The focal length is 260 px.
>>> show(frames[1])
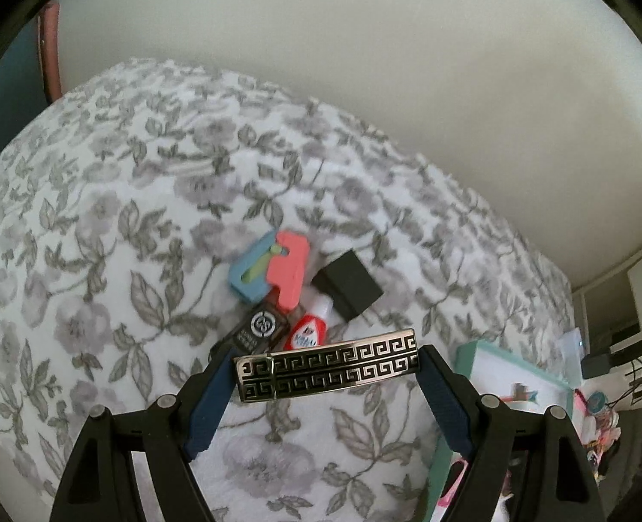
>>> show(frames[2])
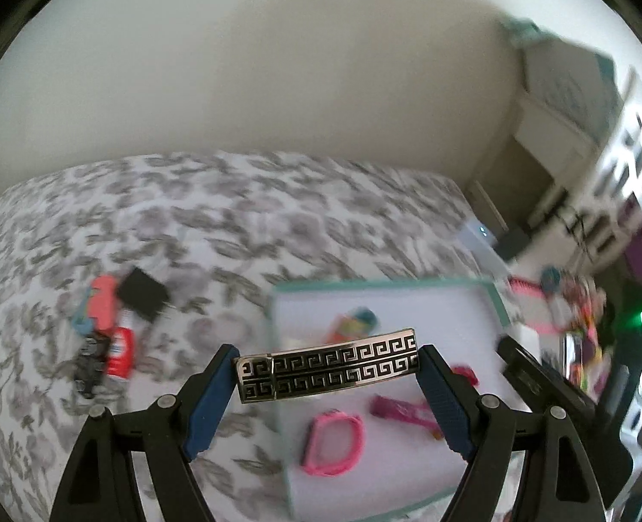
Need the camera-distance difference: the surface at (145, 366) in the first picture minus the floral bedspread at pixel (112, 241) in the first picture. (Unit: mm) -36
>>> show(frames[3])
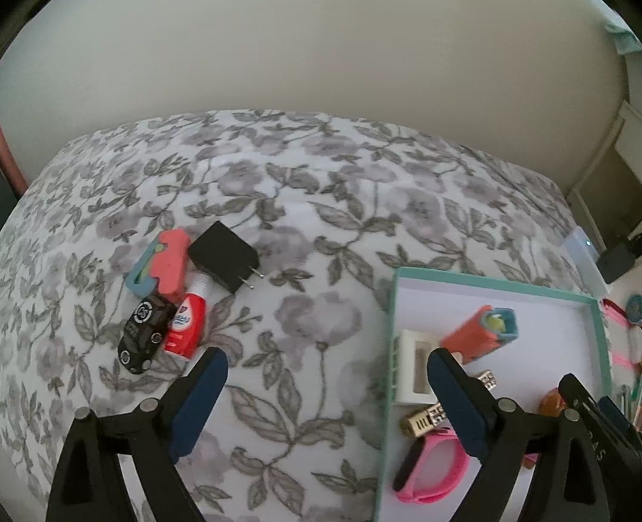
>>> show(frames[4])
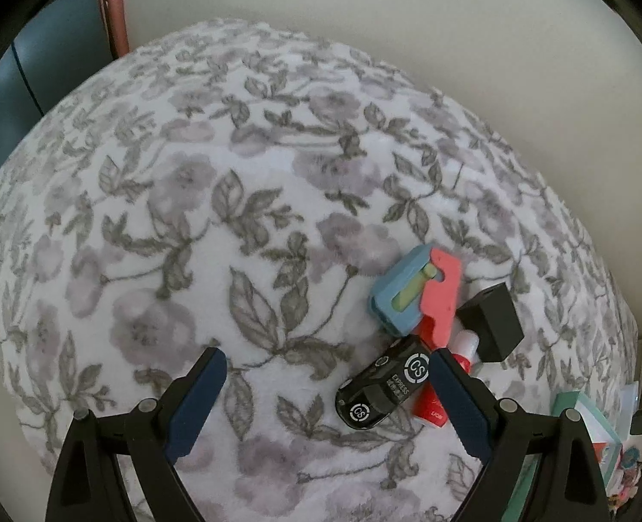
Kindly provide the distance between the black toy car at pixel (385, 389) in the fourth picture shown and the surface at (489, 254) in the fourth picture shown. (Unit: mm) 158
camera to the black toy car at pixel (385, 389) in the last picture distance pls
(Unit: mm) 130
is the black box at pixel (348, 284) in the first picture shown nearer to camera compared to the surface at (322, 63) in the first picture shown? yes
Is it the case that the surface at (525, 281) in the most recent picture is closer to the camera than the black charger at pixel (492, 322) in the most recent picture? no
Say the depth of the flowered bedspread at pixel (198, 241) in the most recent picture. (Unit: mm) 172
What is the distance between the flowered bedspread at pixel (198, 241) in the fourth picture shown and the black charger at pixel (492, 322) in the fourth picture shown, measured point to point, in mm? 215
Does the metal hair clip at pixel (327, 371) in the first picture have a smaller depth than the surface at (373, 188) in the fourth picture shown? yes
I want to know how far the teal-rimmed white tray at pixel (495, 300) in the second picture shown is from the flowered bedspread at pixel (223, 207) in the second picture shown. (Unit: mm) 384
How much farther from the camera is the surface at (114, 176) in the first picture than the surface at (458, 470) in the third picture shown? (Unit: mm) 104
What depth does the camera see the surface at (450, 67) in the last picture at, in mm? 290
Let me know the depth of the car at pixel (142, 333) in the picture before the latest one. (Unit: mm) 162
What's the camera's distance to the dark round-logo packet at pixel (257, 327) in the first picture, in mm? 177
